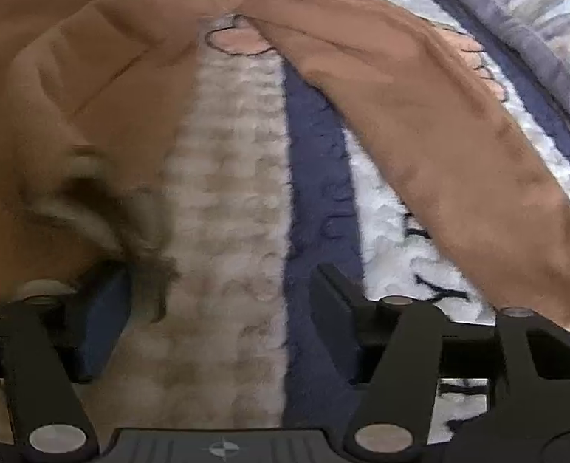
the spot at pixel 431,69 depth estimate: 33.9 centimetres.
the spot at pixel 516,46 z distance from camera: 43.7 centimetres.
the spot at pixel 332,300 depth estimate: 11.9 centimetres.
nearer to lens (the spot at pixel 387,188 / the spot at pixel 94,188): The spot at pixel 94,188.
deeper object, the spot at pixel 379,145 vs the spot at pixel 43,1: The spot at pixel 43,1.
